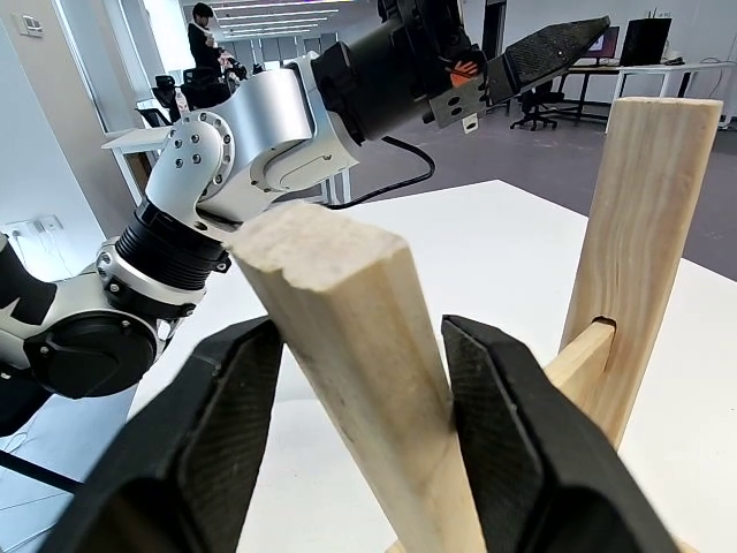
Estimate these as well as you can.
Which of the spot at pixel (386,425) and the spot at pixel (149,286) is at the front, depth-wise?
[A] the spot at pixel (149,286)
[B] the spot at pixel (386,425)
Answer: [B]
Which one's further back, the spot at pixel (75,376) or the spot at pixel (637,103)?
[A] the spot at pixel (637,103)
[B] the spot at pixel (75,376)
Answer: [B]
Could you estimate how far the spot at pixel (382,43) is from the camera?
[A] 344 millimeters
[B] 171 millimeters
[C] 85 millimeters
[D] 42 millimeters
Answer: [B]
